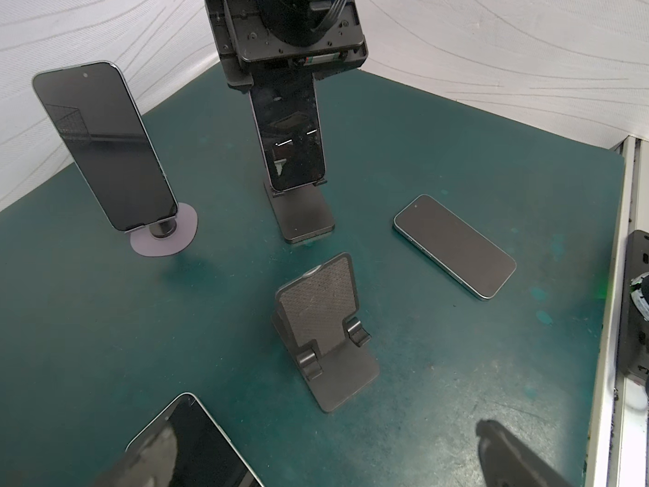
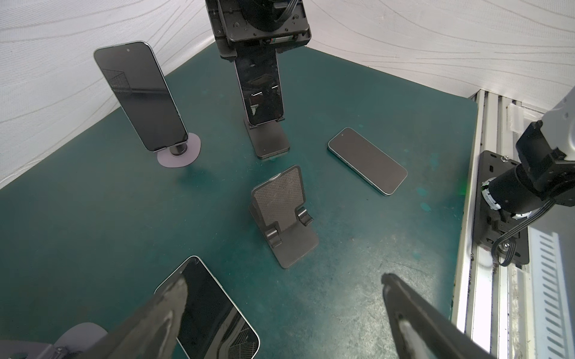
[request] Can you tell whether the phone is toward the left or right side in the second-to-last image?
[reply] left
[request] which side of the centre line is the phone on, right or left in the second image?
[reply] left
